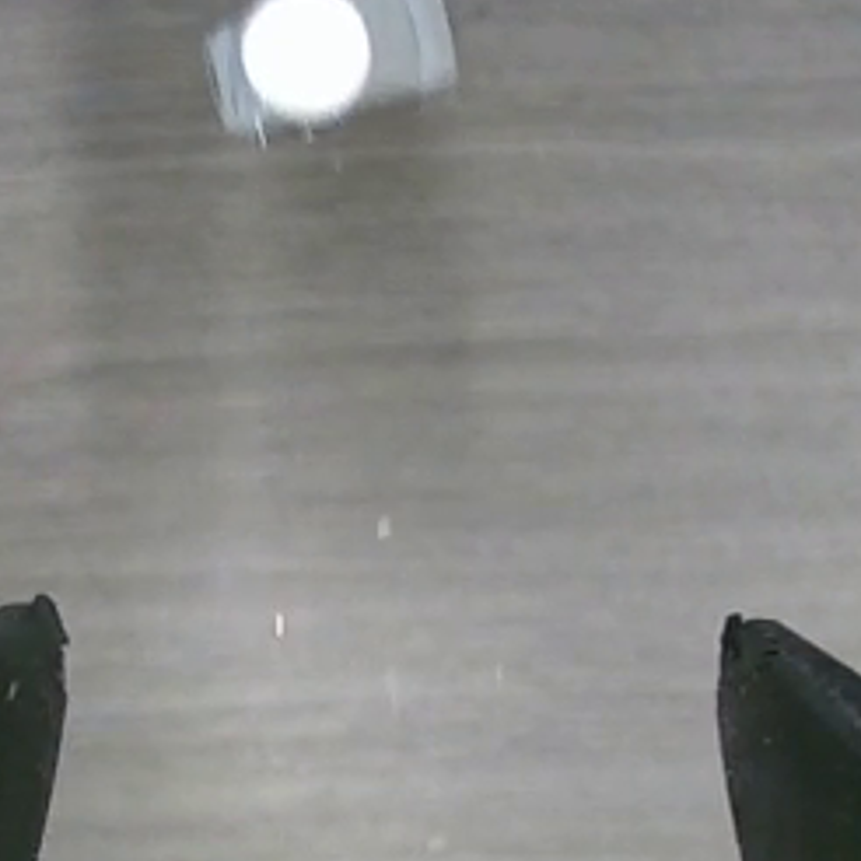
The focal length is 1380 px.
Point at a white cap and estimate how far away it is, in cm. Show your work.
Position in the image: (309, 57)
Edges: (239, 50), (369, 50)
Apparent size = 369 - 239 = 130 px
Actual size: about 1.5 cm
Distance = focal length * actual size / apparent size = 1380 * 1.5 / 130 = 15.9 cm
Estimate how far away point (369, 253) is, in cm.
23.3
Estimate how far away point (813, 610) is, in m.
0.249
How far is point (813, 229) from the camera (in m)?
0.231
